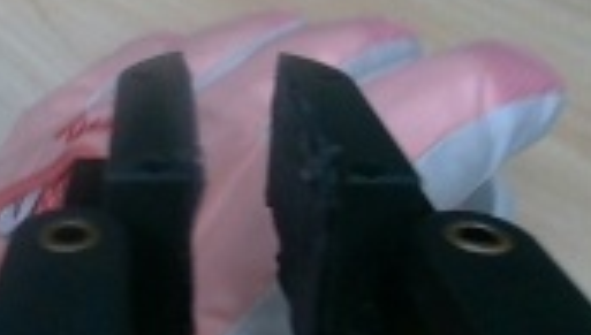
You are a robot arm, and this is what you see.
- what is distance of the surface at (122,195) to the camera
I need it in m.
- ~0.074 meters
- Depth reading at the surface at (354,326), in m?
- ~0.084 meters
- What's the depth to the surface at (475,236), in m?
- ~0.078 meters
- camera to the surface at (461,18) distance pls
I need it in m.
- ~0.282 meters
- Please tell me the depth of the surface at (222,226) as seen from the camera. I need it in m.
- ~0.126 meters
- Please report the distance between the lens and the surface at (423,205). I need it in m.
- ~0.080 meters
